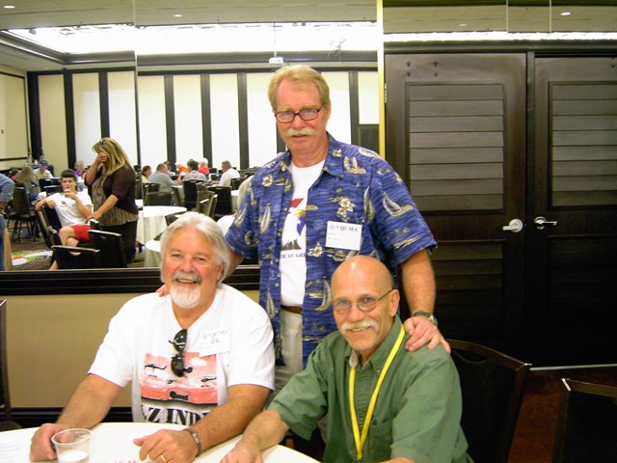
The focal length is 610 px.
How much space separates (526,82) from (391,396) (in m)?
3.04

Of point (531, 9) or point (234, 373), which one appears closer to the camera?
point (234, 373)

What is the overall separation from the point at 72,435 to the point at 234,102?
3.33m

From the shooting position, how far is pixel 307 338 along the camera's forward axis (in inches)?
77.5

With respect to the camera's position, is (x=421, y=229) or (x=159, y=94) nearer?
(x=421, y=229)

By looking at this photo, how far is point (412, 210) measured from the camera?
195 cm

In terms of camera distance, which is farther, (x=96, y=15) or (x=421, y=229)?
(x=96, y=15)

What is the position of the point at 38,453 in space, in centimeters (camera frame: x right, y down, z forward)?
(-66, 54, 149)

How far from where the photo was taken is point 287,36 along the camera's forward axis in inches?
153

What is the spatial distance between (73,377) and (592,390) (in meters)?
3.02

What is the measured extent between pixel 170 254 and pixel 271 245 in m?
0.33

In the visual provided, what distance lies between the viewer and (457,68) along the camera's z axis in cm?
398

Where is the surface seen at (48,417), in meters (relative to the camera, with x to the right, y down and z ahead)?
(-1.53, 1.09, 3.60)

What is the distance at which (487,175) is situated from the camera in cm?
402

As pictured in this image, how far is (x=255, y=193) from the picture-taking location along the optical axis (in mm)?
2125

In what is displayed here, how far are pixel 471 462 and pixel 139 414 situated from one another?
1.03 meters

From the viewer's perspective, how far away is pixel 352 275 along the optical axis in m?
1.63

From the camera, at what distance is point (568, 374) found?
414 centimetres

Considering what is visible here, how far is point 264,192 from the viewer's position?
81.9 inches

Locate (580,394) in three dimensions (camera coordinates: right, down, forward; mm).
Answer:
(614, 366, 1374)

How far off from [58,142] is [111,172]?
1.34 ft
